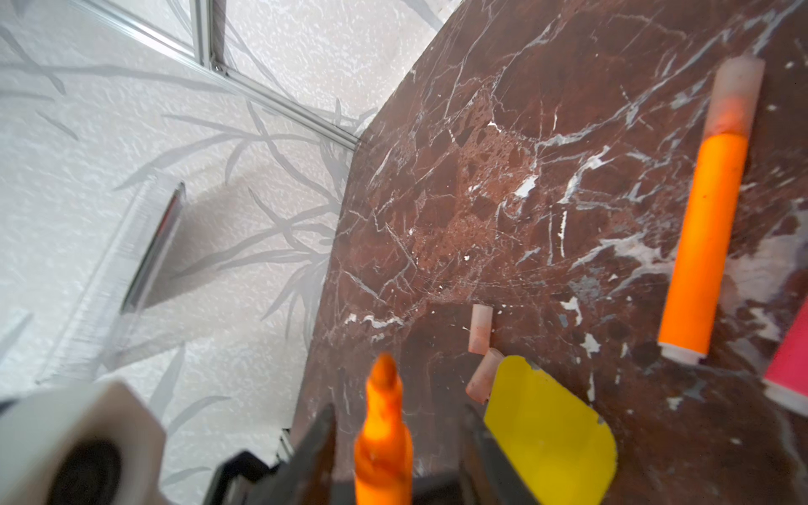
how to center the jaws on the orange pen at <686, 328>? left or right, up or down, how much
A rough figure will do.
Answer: Roughly 129 millimetres right and 5 millimetres up.
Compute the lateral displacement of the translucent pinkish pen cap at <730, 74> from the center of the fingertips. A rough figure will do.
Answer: About 162 millimetres right, I think.
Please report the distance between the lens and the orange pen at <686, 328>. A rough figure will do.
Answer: It's about 123 millimetres away.
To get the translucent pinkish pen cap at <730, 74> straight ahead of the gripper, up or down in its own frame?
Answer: You'd move up.
